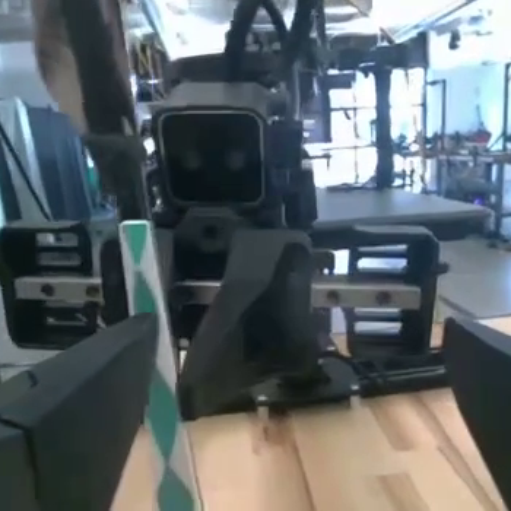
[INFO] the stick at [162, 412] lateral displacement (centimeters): left by 4
